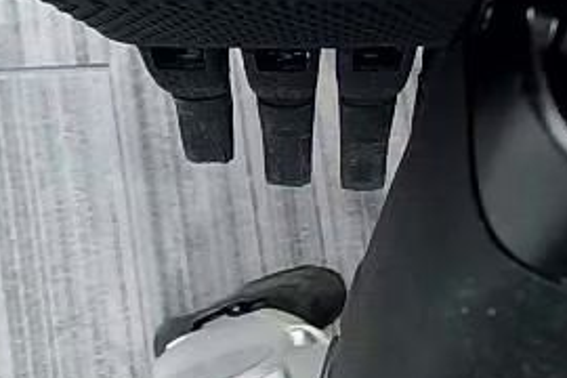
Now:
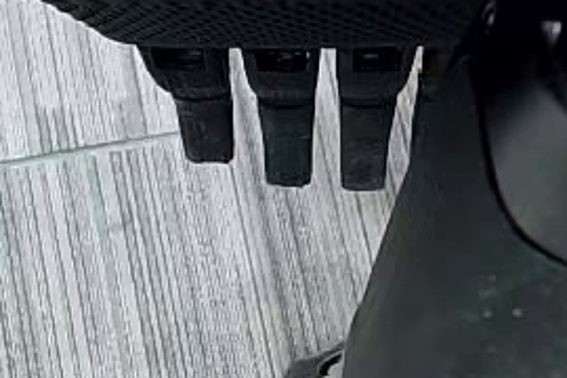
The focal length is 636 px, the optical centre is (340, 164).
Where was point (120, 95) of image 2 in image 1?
out of view
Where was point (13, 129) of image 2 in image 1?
out of view
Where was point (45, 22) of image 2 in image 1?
out of view
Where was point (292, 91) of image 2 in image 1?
on the gripper
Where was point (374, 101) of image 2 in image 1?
on the gripper
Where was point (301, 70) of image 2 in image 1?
on the gripper
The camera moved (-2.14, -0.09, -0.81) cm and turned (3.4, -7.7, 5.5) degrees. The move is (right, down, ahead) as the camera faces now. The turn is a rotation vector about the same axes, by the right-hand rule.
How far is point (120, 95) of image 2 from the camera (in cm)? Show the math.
Match in image 1: out of view, so can't triangulate
Estimated depth ~ 63.3 cm
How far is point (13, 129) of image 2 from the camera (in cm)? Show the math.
Match in image 1: out of view, so can't triangulate
Estimated depth ~ 61.9 cm
